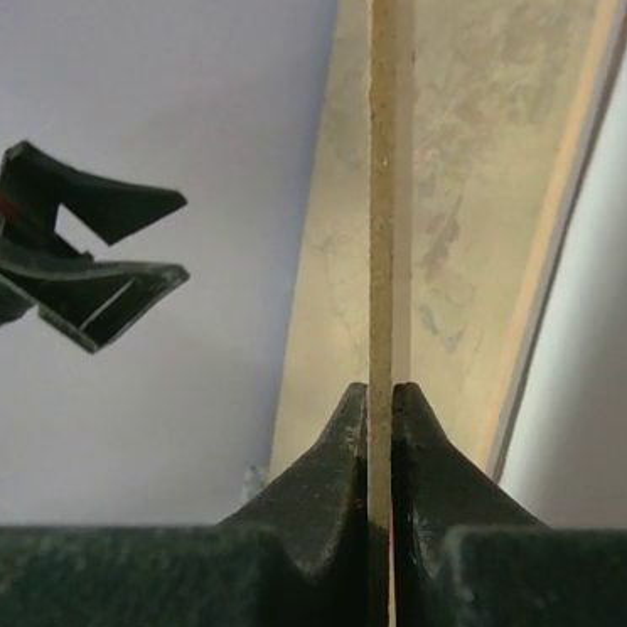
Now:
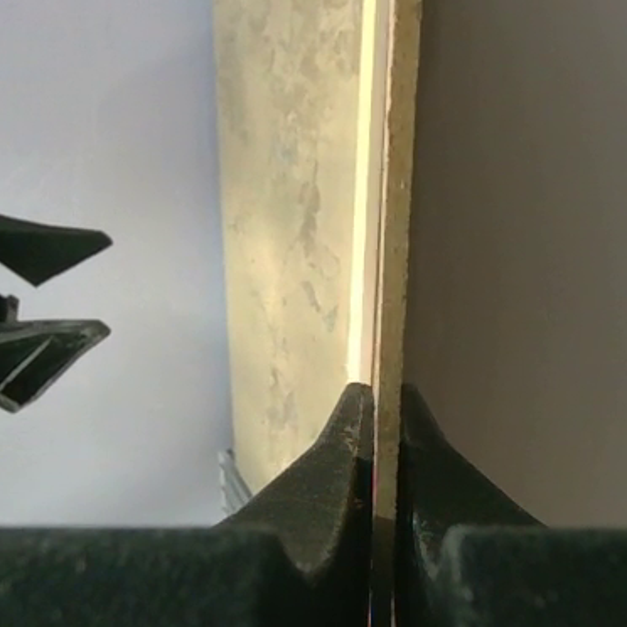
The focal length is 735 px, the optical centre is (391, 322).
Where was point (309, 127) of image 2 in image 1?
[456, 164]
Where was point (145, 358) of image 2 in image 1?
[199, 363]
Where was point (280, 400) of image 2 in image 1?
hidden
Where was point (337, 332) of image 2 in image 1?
[458, 355]
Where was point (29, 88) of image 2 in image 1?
[146, 87]
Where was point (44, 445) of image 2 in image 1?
[85, 434]
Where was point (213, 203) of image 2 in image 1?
[290, 224]
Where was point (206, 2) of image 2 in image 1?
[320, 40]
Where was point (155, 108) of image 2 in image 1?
[256, 127]
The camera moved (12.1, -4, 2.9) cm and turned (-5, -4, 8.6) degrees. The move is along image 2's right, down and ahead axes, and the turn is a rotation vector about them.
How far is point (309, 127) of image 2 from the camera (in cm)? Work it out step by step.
Match in image 1: (456, 164)
Lens distortion: small
With the camera's turn undone = (456, 164) rotated by (5, 4, -8.6) degrees = (480, 82)
Parallax in x = 480 − 309 = 171 px
Pixels from centre = 480 − 391 = 89 px
Depth = (focal length × move right − pixels from centre × move ahead) / parallax = (735 × 12.1 − 89 × 2.9) / 171 = (8893.5 − 258.1) / 171 = 8635.4 / 171 = 50.5 cm
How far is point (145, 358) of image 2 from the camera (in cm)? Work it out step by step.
Match in image 1: (199, 363)
Lens distortion: small
With the camera's turn undone = (199, 363) rotated by (5, 4, -8.6) degrees = (257, 323)
Parallax in x = 257 − 145 = 112 px
Pixels from centre = 257 − 391 = -134 px
Depth = (focal length × move right − pixels from centre × move ahead) / parallax = (735 × 12.1 − (-134) × 2.9) / 112 = (8893.5 − (-388.6)) / 112 = 9282.1 / 112 = 82.9 cm
